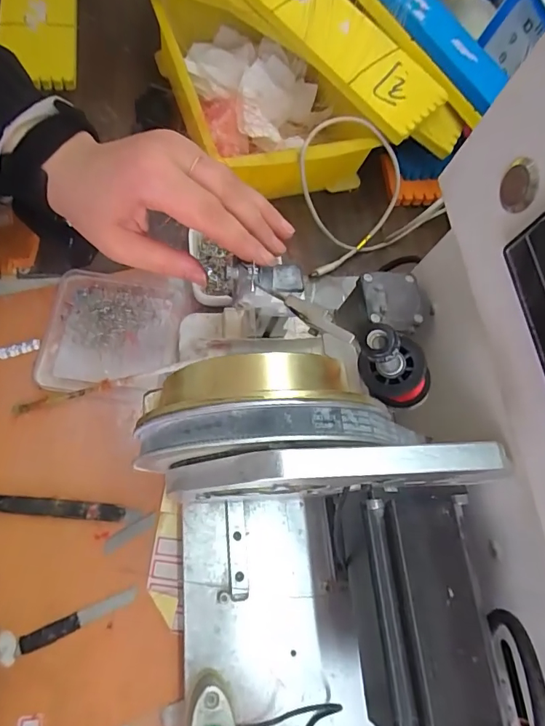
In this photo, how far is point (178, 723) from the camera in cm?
30.4

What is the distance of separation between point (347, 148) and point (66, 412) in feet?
1.107

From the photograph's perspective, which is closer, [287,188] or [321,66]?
[321,66]

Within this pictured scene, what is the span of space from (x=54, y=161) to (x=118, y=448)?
0.214 m

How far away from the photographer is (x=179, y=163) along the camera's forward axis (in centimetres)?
24.2

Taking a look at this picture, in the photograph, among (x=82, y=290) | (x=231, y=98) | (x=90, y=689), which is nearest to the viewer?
(x=90, y=689)

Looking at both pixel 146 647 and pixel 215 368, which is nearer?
pixel 215 368

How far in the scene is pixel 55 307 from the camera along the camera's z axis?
371mm

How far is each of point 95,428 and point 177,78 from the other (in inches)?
12.66

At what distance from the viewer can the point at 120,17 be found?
47.6 cm

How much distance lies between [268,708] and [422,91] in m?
0.498

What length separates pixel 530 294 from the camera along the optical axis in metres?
0.182

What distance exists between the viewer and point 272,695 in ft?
1.002

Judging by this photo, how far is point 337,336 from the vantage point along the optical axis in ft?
0.719

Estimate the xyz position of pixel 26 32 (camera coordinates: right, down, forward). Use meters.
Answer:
(-0.275, -0.369, 0.454)

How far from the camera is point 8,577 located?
1.003ft

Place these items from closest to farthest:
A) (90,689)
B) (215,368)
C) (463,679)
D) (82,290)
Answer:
1. (215,368)
2. (463,679)
3. (90,689)
4. (82,290)

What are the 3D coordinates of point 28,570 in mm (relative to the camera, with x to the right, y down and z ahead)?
(-170, 142, 310)

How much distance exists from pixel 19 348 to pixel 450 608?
34.2cm

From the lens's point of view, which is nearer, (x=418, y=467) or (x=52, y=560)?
(x=418, y=467)

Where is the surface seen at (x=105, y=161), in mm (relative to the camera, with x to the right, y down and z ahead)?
(-100, -119, 250)

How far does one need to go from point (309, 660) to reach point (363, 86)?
1.516 ft

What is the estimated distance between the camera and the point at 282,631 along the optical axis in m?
0.316
